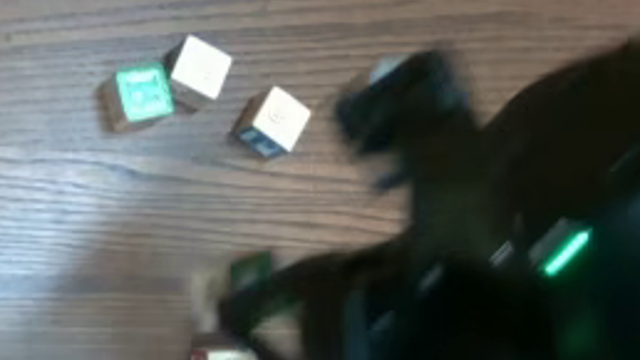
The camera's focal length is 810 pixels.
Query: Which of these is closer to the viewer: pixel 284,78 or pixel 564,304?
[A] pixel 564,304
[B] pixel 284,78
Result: [A] pixel 564,304
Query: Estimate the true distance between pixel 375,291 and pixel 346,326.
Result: 1.5 centimeters
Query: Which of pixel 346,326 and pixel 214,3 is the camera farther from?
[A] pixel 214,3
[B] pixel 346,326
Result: [A] pixel 214,3
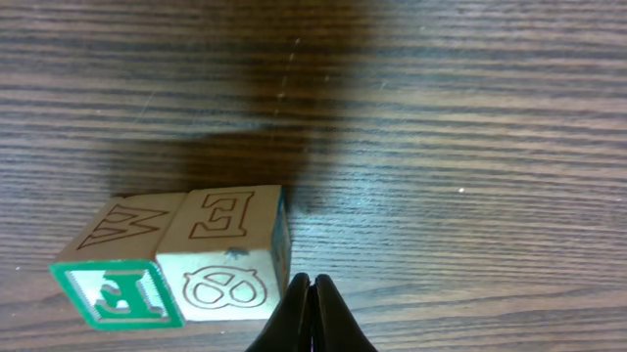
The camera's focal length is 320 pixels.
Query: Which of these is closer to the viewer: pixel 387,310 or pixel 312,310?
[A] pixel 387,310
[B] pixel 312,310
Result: [B] pixel 312,310
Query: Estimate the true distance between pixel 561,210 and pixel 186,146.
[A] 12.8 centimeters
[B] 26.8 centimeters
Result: [A] 12.8 centimeters
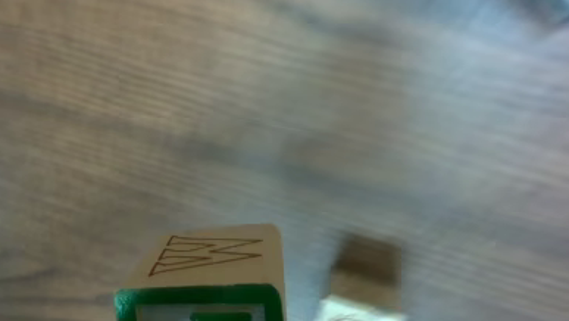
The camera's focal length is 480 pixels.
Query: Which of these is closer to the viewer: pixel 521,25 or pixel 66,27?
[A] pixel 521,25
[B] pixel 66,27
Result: [A] pixel 521,25
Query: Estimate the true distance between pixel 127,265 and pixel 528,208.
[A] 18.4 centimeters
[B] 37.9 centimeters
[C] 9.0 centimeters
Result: [A] 18.4 centimeters
